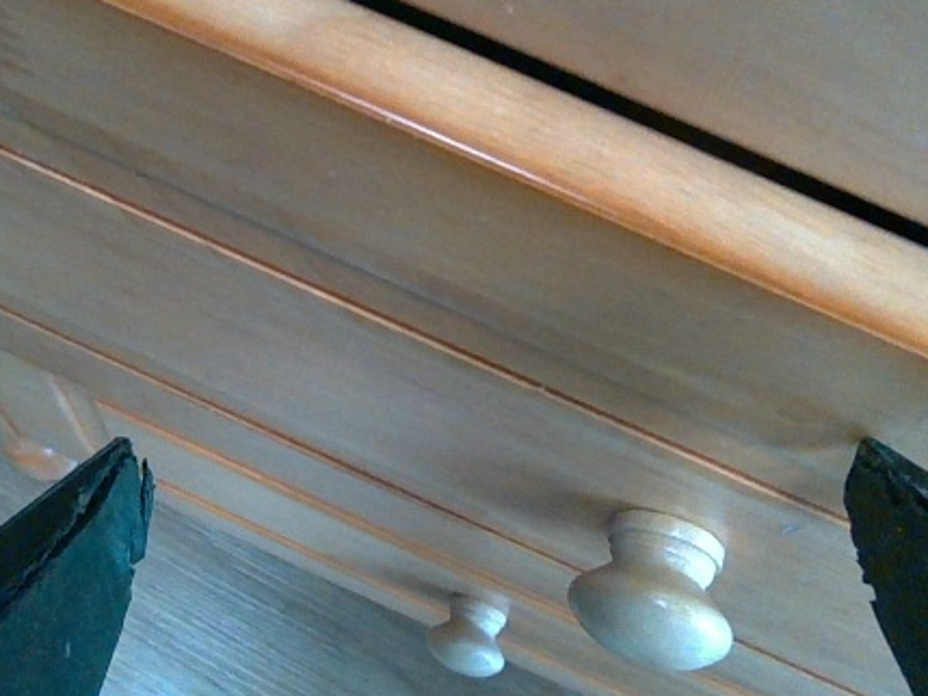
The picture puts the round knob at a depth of 0.121 meters.
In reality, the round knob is 0.018 meters wide.
